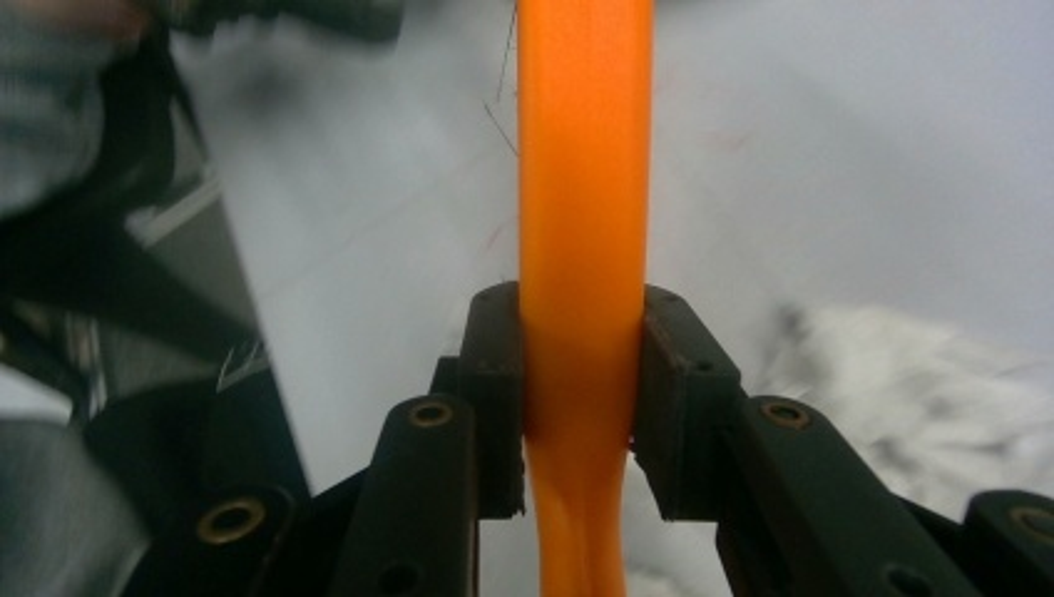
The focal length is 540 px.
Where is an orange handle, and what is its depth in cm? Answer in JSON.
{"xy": [582, 36], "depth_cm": 7.9}
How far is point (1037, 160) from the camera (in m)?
0.181
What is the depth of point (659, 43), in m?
0.238
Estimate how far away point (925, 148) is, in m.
0.193
